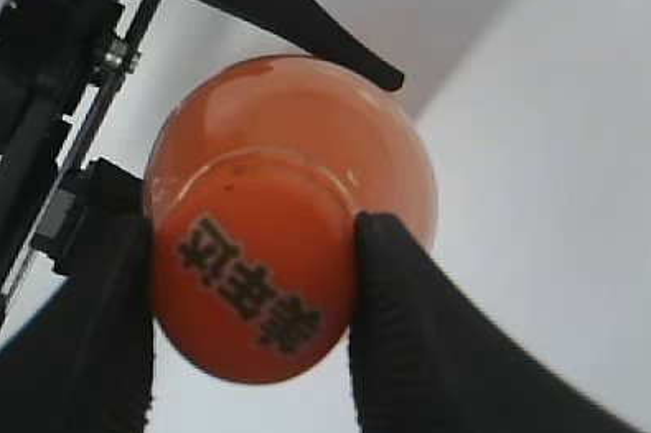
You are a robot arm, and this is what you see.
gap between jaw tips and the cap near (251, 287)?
0.010 metres
